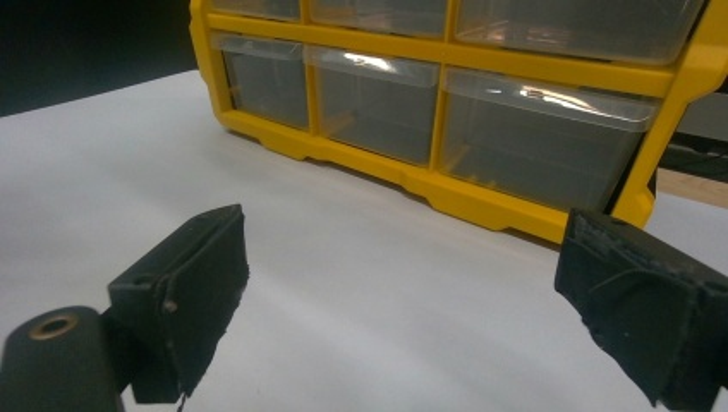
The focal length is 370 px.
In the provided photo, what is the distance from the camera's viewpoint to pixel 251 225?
0.28m

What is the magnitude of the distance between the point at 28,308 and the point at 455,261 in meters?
0.26

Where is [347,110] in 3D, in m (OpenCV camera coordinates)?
(-0.012, -0.080, 0.311)

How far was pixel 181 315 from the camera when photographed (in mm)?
66

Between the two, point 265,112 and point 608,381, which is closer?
point 608,381

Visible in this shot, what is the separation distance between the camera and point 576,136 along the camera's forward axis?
0.722 ft

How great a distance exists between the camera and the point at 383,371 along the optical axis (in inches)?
7.15

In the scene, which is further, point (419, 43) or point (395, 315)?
point (419, 43)

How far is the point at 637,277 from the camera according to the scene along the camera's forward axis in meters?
0.07

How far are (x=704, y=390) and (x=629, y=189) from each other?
0.579ft

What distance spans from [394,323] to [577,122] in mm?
157

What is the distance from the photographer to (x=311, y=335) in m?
0.20

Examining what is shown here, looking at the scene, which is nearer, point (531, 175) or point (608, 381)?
point (608, 381)

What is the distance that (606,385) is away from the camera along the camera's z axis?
0.17 meters

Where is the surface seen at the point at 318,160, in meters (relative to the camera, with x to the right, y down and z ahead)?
(-0.042, -0.044, 0.356)

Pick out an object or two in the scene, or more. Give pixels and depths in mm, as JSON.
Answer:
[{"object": "cabinet", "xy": [479, 206], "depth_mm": 265}]

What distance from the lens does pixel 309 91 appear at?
31.8 cm

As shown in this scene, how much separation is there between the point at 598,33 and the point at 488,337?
0.17 meters
